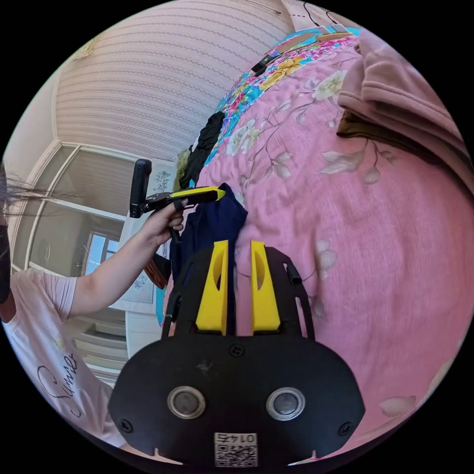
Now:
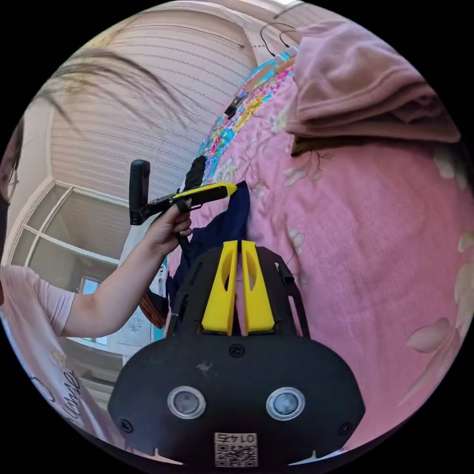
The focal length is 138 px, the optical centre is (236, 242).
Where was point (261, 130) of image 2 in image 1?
[297, 93]
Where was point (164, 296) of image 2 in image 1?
[167, 257]
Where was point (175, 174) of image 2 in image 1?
[190, 129]
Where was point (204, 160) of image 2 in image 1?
[222, 117]
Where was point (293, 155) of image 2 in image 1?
[339, 134]
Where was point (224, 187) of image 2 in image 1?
moved
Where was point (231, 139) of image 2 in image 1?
[257, 98]
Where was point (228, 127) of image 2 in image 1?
[255, 84]
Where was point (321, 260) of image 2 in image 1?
[345, 298]
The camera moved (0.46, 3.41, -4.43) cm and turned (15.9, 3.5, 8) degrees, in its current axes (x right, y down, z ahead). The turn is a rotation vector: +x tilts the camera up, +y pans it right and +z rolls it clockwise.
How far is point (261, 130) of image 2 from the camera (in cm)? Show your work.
Match in image 1: (297, 93)
Lens distortion: too large to triangulate
Depth by eye ~ 26.6 cm
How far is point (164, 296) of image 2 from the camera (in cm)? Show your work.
Match in image 1: (167, 257)
Lens distortion: too large to triangulate
Depth by eye ~ 68.5 cm
